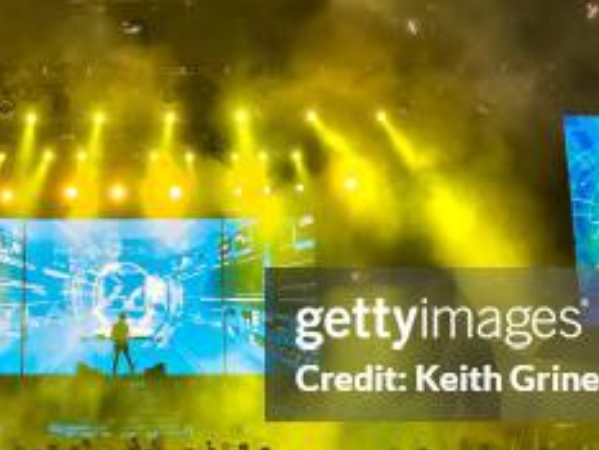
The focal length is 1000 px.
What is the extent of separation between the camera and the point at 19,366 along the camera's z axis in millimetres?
20789

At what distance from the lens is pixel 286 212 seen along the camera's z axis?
73.2ft

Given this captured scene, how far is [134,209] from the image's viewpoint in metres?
22.3

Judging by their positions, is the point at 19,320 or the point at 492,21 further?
the point at 19,320

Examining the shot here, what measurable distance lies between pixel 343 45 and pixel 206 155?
416 centimetres

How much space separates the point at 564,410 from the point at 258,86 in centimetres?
825

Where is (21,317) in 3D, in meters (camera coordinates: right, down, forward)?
(-5.92, 2.01, 20.96)

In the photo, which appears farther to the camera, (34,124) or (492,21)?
(34,124)

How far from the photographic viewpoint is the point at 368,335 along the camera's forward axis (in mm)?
19385

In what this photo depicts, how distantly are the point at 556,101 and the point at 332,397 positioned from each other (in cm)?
710

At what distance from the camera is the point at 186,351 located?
70.0 feet

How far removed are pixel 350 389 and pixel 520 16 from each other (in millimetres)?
7068

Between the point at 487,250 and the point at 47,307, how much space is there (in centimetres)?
930

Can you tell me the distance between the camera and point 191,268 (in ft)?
70.6

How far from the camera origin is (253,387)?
71.8 ft

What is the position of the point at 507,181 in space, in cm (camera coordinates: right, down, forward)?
(421, -93, 2180)

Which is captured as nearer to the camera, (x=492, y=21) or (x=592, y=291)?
(x=492, y=21)

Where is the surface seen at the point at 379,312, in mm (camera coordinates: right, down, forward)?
(1498, 1702, 20414)

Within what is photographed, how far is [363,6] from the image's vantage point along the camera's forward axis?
15.0m

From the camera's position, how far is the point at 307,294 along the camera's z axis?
22016 mm

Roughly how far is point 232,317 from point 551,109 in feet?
25.0
